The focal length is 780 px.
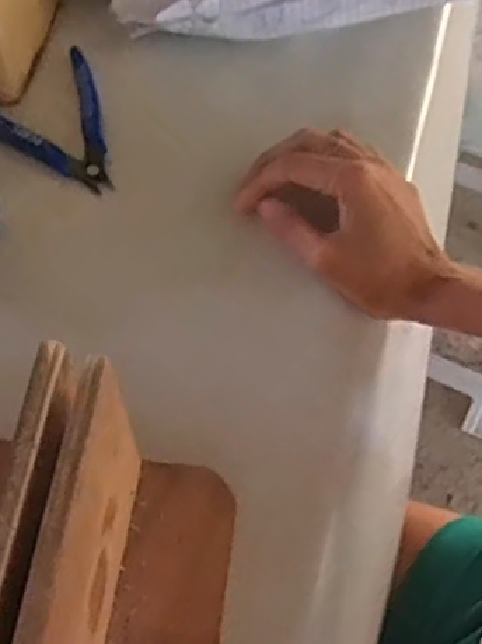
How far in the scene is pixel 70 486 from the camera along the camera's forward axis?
276 mm

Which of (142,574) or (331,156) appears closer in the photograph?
(142,574)

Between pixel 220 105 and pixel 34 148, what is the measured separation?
0.125 metres

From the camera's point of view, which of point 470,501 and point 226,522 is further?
point 470,501

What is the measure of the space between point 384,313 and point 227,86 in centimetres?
19.7

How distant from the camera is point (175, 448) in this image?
1.320ft

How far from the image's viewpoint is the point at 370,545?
450 mm

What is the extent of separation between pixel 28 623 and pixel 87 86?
377 millimetres

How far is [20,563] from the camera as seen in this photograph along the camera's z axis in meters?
0.263

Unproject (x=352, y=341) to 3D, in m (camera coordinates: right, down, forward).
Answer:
(0.063, 0.012, 0.444)

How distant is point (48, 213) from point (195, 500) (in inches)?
8.11

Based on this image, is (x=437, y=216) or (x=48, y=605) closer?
(x=48, y=605)

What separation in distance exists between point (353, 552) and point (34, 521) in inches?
8.46

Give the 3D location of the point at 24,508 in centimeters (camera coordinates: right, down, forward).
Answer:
(-7.7, 6.6, 27.1)

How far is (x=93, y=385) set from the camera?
0.985ft

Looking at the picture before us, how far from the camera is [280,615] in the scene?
36.5 cm

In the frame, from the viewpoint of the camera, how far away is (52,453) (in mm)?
285

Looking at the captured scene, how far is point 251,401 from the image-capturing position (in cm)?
43.0

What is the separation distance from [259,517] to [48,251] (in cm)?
20.4

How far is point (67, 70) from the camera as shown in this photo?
0.546 m

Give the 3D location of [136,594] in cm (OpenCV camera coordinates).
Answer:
(-4.9, 12.7, 35.2)

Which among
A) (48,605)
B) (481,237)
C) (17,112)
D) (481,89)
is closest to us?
(48,605)

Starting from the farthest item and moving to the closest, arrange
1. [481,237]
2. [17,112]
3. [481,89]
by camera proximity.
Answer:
[481,237] → [481,89] → [17,112]
